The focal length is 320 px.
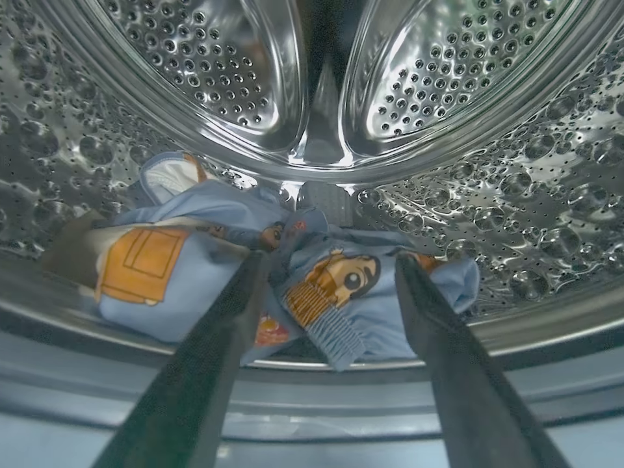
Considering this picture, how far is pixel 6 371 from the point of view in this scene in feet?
0.434

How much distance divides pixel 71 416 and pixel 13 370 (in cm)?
3.0

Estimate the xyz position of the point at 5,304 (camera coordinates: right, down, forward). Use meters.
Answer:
(-0.127, 0.029, 0.138)

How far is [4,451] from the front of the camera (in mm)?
122

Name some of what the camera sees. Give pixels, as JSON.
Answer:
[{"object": "clothes", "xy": [188, 285]}, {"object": "steel drum", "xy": [545, 150]}]

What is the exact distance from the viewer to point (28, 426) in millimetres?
129

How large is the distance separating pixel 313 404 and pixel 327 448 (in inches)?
0.75

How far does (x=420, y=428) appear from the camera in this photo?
0.140m

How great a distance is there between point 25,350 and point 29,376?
1.1 centimetres

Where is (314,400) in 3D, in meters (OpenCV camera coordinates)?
(0.001, 0.079, 0.154)

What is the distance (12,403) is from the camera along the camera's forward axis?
13.0 centimetres

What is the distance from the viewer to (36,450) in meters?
0.127

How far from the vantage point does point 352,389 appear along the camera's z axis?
152 mm

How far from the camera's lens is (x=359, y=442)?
0.142m

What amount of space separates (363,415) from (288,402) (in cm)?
3.5
